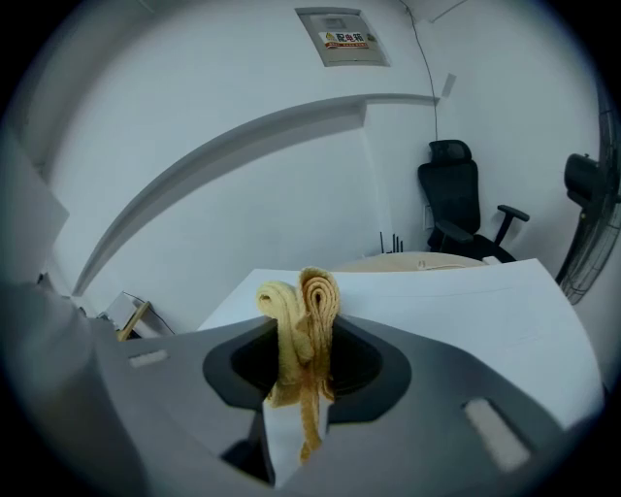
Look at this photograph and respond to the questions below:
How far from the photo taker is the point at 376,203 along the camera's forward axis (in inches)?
39.18

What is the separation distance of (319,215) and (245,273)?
2.284 ft

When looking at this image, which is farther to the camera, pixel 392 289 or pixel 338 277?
pixel 338 277

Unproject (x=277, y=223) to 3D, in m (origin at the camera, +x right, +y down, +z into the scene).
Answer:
(-0.212, -0.141, 0.948)

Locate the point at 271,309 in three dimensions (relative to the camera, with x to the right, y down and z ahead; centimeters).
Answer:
(-2.7, 4.4, 9.4)

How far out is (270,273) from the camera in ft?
0.868

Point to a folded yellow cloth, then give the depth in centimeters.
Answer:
(303, 319), 8.6 centimeters

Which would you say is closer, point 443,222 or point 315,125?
point 443,222

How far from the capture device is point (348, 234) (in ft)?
3.477

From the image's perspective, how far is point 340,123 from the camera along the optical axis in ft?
2.435

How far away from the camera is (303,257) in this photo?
1082 millimetres

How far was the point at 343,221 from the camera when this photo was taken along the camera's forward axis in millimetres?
1014

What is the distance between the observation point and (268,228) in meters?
0.952

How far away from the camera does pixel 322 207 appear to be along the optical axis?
950 millimetres

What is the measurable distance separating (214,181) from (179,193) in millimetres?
274

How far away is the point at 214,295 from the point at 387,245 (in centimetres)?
150.2

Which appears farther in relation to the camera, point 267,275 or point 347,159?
point 347,159

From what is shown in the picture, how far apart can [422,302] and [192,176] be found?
45.26 inches
